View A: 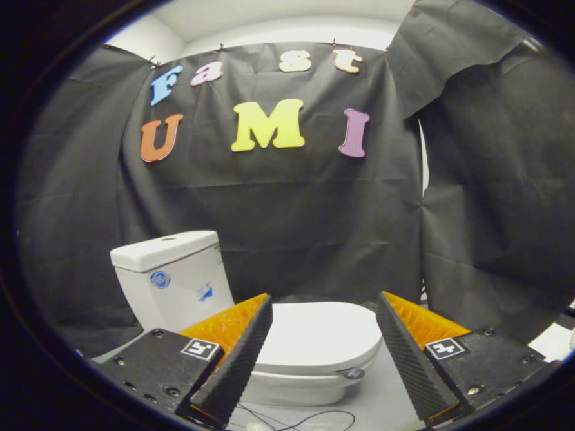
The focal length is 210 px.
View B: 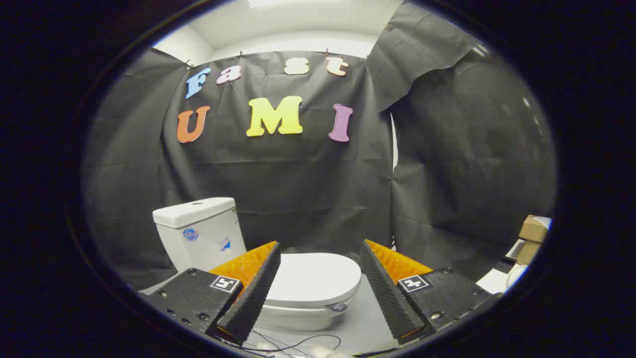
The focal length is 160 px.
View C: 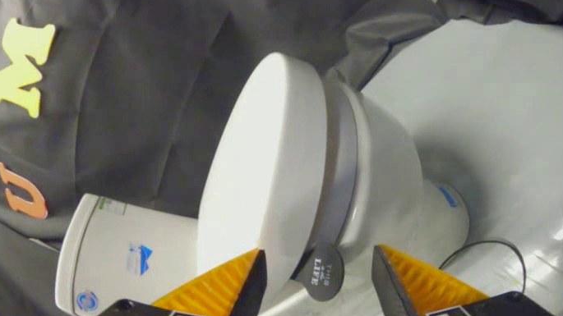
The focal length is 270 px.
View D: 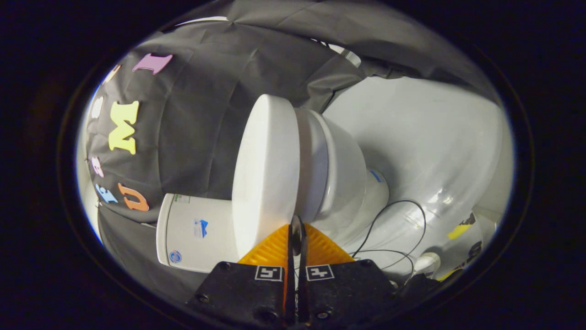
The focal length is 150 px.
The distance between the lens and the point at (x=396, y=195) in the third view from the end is 958 millimetres.
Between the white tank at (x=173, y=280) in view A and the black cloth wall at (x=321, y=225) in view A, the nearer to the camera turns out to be the white tank.
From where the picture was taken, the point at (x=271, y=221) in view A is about 1123 millimetres away.
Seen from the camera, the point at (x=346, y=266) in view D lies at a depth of 66 millimetres.
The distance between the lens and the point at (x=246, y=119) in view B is 952 millimetres.
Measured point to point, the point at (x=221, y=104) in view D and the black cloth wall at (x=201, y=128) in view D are 213 millimetres apart.
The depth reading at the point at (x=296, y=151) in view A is 1035 millimetres.
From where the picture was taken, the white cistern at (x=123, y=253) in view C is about 441 millimetres away.
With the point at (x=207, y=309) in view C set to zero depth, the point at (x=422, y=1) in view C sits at 577 millimetres.
